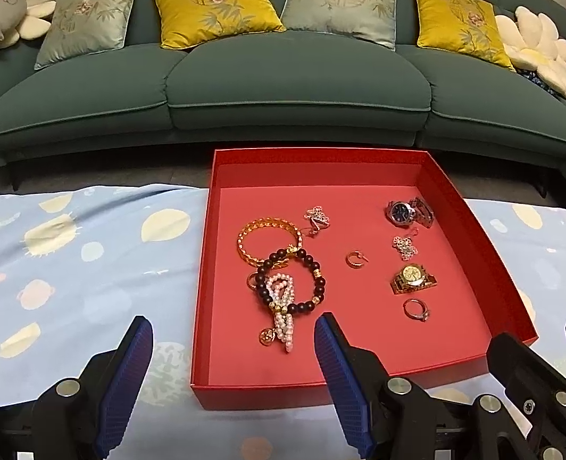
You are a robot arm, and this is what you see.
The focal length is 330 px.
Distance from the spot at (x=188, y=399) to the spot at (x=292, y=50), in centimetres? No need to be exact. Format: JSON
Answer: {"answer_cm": 90}
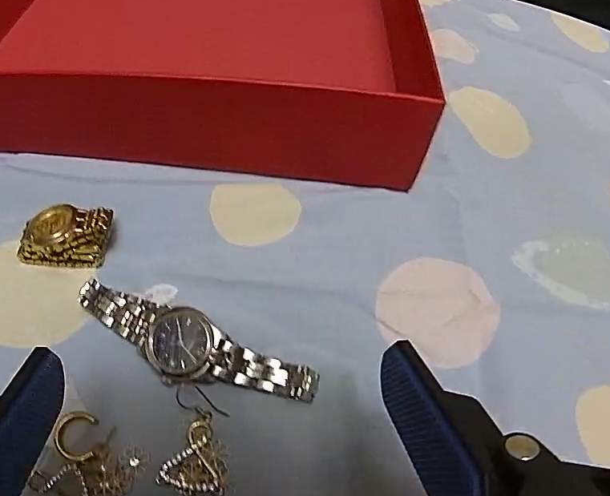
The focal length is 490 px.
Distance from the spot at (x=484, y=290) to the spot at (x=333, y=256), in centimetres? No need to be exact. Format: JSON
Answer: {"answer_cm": 6}
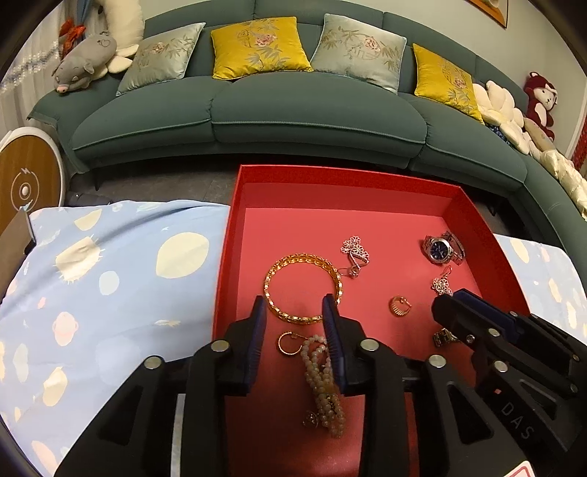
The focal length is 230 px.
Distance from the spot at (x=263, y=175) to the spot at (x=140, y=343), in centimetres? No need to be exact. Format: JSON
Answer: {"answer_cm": 17}
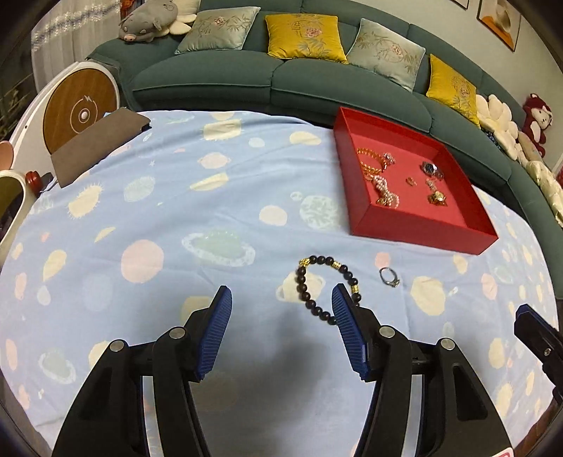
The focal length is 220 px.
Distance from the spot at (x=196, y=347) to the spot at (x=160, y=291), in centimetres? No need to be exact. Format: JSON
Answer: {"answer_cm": 12}
